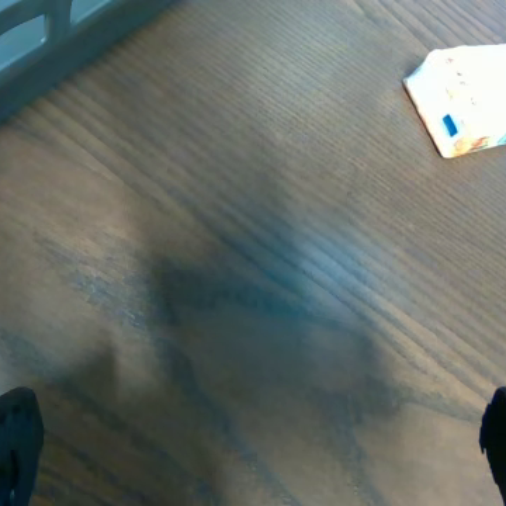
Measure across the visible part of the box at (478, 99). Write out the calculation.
True size ≈ 5.9 cm
Endpoints: (451, 48), (502, 145)
Apparent size = √((502 − 451)² + (145 − 48)²) = 110 px
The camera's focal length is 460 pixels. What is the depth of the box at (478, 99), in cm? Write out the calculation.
Distance from the camera = focal length × true size ÷ apparent size = 460 × 5.9 ÷ 110 = 24.7 cm
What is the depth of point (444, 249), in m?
0.23
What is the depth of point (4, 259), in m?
0.15
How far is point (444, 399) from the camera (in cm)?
19.7
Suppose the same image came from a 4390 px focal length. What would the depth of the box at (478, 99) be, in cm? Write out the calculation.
Distance from the camera = focal length × true size ÷ apparent size = 4390 × 5.9 ÷ 110 = 235.5 cm
